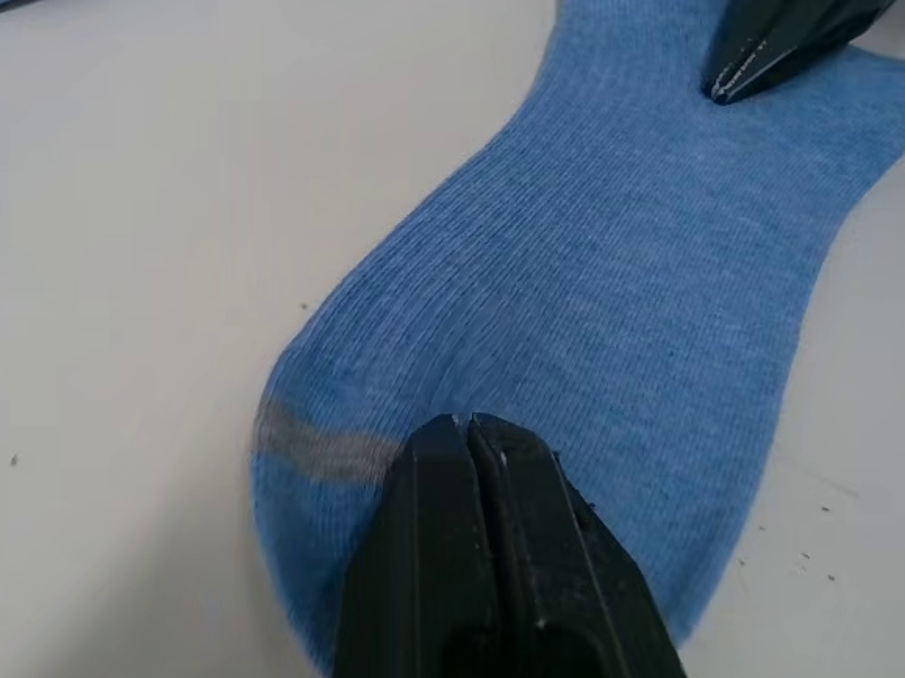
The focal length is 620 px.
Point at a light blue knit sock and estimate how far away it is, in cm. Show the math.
Location: (599, 288)
Edges: (368, 259), (771, 435)
Size in the image = √((771 − 368)² + (435 − 259)²) = 440 px
Real size ≈ 7.6 cm
Depth = focal length × real size / size in the image = 620 × 7.6 / 440 = 10.7 cm
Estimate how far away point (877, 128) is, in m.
0.148
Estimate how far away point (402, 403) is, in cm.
9.7
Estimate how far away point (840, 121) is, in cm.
14.9
